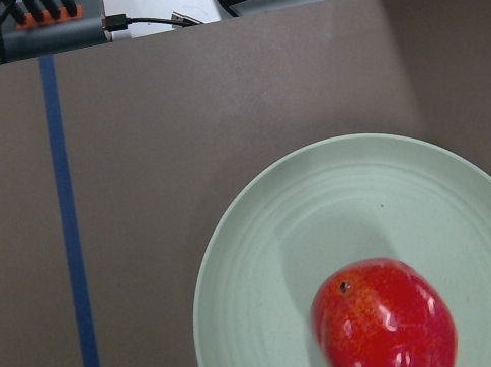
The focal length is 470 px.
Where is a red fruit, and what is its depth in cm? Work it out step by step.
Location: (383, 326)
Edge pixels: (312, 323), (453, 323)
Size in pixels = 453 − 312 = 141 px
True size ≈ 7.5 cm
Depth = focal length × true size ÷ size in pixels = 470 × 7.5 ÷ 141 = 25.0 cm
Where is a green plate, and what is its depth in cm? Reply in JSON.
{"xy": [342, 201], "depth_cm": 32.1}
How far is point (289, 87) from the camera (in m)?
0.342
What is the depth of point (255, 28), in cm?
35.1
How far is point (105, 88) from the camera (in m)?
0.335
